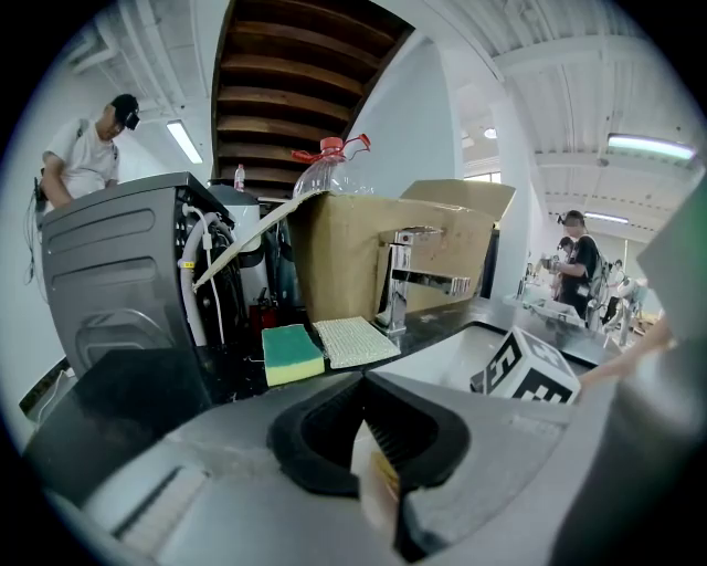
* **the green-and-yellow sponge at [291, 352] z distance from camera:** 170 millimeters.
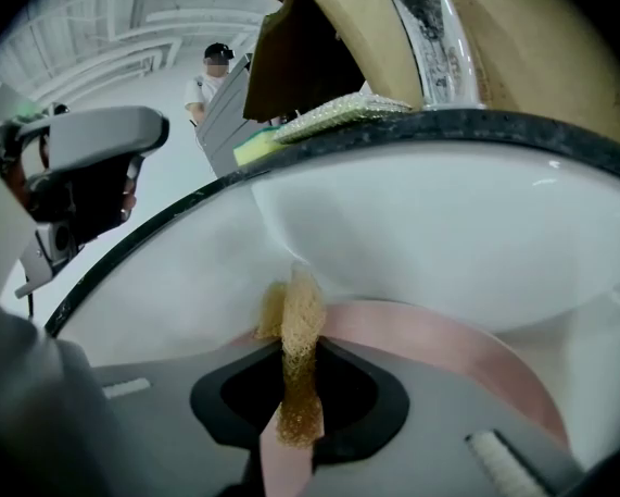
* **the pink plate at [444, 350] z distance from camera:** 89 millimeters.
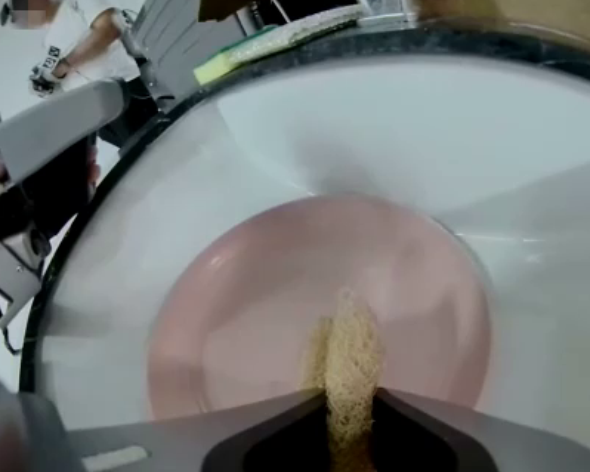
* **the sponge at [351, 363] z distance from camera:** 88 millimeters.
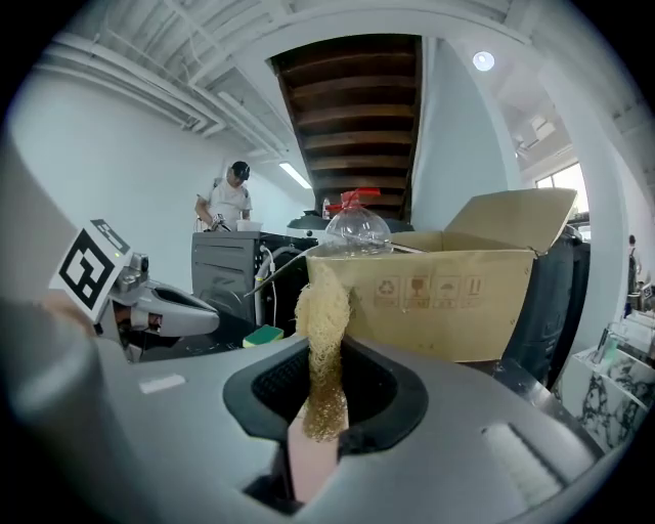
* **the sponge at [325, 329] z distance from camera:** 89 millimeters.
